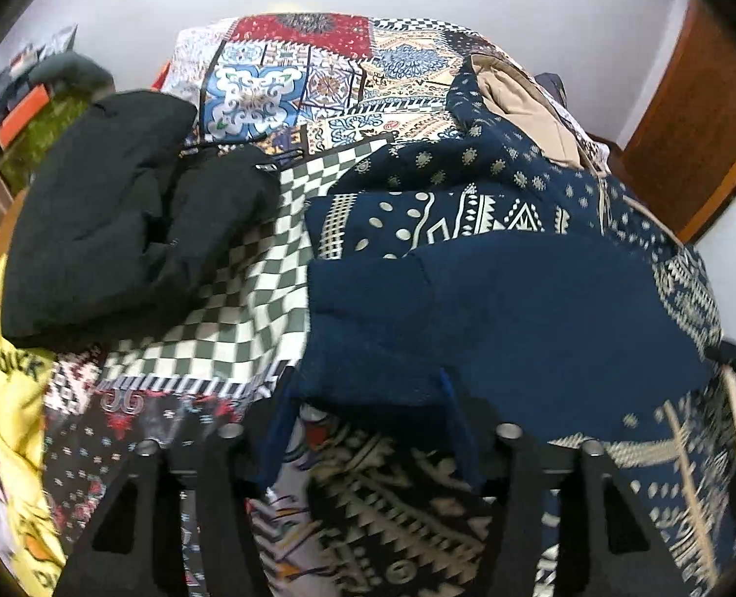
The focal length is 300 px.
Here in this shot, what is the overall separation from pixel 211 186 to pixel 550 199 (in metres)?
0.240

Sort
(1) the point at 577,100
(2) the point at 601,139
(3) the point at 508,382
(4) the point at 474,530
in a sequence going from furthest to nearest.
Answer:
(2) the point at 601,139 > (1) the point at 577,100 > (3) the point at 508,382 > (4) the point at 474,530

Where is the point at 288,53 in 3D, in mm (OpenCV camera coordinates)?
(-114, -351, 312)

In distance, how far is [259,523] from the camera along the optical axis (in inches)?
4.09

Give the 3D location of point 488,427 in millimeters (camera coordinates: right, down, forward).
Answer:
(36, 39, 79)

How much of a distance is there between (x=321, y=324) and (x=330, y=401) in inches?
1.39

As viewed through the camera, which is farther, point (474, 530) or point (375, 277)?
point (375, 277)

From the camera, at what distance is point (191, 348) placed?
0.578 feet

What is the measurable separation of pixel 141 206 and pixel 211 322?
9.6 centimetres

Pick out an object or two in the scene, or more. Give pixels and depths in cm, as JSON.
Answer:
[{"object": "patchwork bedspread", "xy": [291, 80], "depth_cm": 30.3}]

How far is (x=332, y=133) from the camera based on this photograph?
243 millimetres

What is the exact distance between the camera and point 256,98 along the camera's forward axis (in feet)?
0.966

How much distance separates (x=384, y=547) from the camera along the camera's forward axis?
9.4cm

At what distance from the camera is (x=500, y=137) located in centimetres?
17.2

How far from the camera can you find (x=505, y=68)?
31.3cm

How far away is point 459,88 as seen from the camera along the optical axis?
0.282 m

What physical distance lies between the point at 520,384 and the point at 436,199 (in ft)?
0.394

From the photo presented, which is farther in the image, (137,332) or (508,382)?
(137,332)
